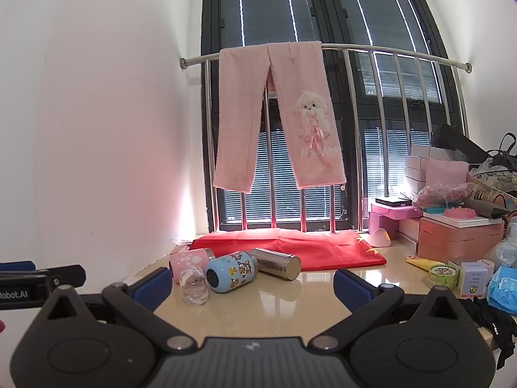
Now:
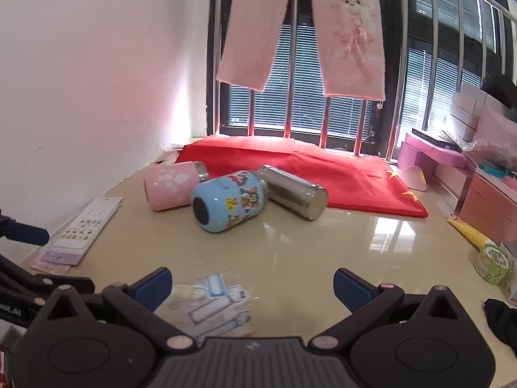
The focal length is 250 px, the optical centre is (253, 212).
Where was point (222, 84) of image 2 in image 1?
[218, 190]
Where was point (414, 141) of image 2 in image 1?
[376, 209]
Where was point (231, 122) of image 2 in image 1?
[228, 220]
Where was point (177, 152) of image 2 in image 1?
[187, 245]
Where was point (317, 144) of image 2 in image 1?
[299, 229]
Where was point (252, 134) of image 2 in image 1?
[246, 228]
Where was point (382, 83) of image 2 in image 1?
[342, 169]
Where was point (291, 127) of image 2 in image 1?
[277, 219]
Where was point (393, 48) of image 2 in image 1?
[349, 135]
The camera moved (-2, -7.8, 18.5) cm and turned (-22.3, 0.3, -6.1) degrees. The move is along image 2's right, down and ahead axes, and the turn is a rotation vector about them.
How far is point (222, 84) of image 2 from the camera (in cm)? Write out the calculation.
In image 1: (218, 190)
Lens distortion: too large to triangulate
Estimated depth ≈ 84.6 cm
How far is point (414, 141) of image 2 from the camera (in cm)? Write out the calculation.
In image 1: (376, 209)
Lens distortion: too large to triangulate
Estimated depth ≈ 67.2 cm
